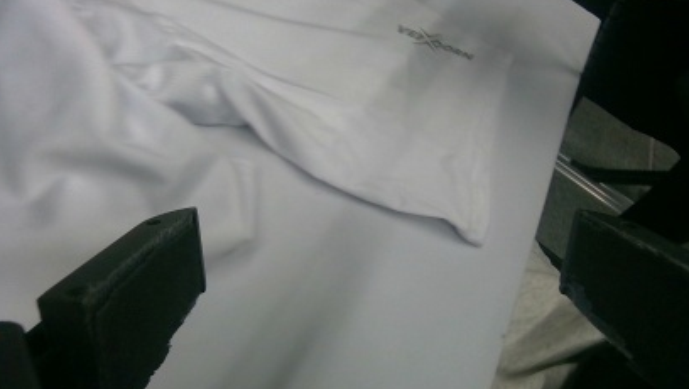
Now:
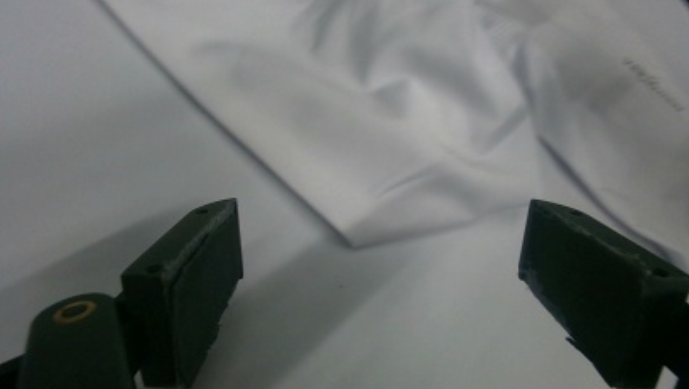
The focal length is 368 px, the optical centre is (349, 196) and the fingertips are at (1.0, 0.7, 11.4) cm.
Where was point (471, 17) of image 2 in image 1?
[117, 86]
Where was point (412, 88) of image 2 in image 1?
[69, 185]
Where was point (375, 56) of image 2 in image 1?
[21, 166]
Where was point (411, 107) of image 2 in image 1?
[65, 206]
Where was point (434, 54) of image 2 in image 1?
[72, 149]
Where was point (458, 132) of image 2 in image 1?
[136, 206]
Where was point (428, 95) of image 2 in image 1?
[87, 185]
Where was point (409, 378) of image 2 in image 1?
out of view
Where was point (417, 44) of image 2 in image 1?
[54, 145]
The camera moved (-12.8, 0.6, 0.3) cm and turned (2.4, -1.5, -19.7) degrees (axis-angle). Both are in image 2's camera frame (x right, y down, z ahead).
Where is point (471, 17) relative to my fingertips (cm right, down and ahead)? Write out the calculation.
In image 1: (117, 86)
Lens distortion: small
Without the rotation = (117, 86) rotated by (-2.4, 1.5, 19.7) degrees = (180, 36)
Shift in x = 180 - 471 = -291 px
Pixels from centre = 180 - 349 = -169 px
Depth = (focal length × move right - pixels from centre × move ahead) / shift = (368 × (-12.8) - (-169) × 0.3) / (-291) = (-4710.4 - (-50.7)) / (-291) = -4659.7 / (-291) = 16.0 cm
Right of the camera = (x - centre x) × depth / focal length = (471 - 349) × 16.0 / 368 = 5.3 cm
Down from the camera = (y - centre y) × depth / focal length = (17 - 196) × 16.0 / 368 = -7.8 cm
Offset = (right, down, depth) - fingertips = (5.3, -7.8, 16.0) - (1.0, 0.7, 11.4) = (4.3, -8.5, 4.6) cm
Between the fingers? no
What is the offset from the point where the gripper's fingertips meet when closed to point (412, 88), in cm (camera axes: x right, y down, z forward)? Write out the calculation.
In image 1: (69, 185)
Lens distortion: small
Without the rotation = (69, 185) rotated by (-2.4, 1.5, 19.7) degrees = (102, 110)
Shift in x = 102 - 412 = -310 px
Pixels from centre = 102 - 349 = -247 px
Depth = (focal length × move right - pixels from centre × move ahead) / shift = (368 × (-12.8) - (-247) × 0.3) / (-310) = (-4710.4 - (-74.1)) / (-310) = -4636.3 / (-310) = 15.0 cm
Right of the camera = (x - centre x) × depth / focal length = (412 - 349) × 15.0 / 368 = 2.6 cm
Down from the camera = (y - centre y) × depth / focal length = (88 - 196) × 15.0 / 368 = -4.4 cm
Offset = (right, down, depth) - fingertips = (2.6, -4.4, 15.0) - (1.0, 0.7, 11.4) = (1.6, -5.1, 3.6) cm
Between the fingers? no
